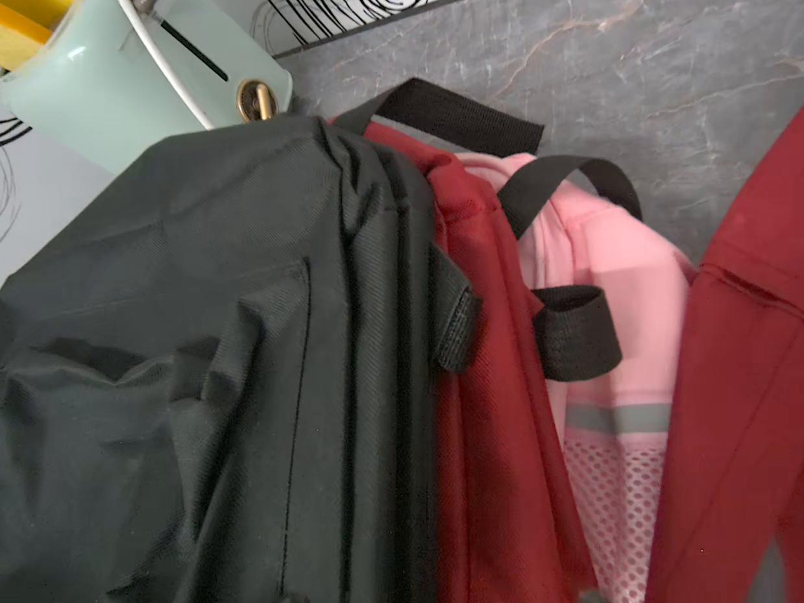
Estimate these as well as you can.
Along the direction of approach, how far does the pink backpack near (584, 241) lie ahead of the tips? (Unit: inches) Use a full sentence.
The remaining forward travel before the fingers are even with the pink backpack is 4.9 inches.

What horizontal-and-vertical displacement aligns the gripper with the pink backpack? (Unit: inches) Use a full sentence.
The gripper is lined up with the pink backpack once it moves 2.4 inches to the right and 1.2 inches up.

